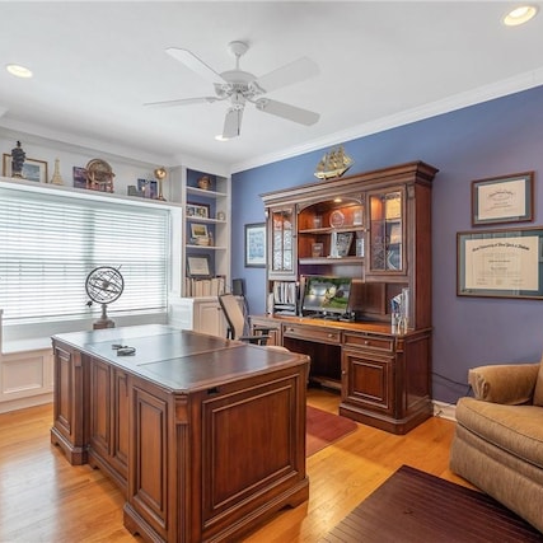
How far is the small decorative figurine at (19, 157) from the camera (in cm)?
363.3
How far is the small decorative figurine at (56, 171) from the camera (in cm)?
393.2
